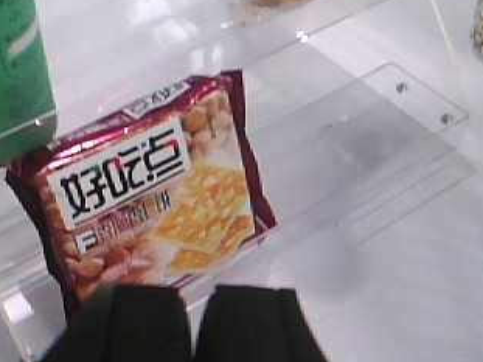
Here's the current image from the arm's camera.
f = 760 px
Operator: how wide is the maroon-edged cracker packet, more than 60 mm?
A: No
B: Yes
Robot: B
